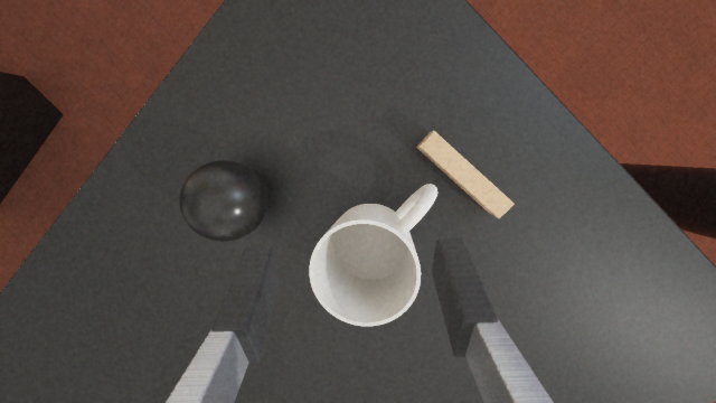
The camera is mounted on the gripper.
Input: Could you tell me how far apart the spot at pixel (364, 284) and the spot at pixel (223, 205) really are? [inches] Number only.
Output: 5
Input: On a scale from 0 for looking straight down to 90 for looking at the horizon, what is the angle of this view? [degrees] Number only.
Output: 11
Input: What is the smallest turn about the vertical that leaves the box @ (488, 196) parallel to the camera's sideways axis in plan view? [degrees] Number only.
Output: 41
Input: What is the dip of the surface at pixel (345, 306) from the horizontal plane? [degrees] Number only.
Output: 89
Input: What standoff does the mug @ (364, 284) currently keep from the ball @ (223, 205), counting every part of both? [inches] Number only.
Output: 2
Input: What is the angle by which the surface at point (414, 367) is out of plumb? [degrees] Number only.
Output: 90
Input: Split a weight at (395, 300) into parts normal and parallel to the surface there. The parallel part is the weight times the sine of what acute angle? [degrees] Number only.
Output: 89
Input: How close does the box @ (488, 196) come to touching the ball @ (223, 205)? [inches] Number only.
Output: 5
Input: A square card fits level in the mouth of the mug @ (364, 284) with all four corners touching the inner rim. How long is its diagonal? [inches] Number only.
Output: 3
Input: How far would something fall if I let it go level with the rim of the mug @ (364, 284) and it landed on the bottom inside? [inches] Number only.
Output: 3
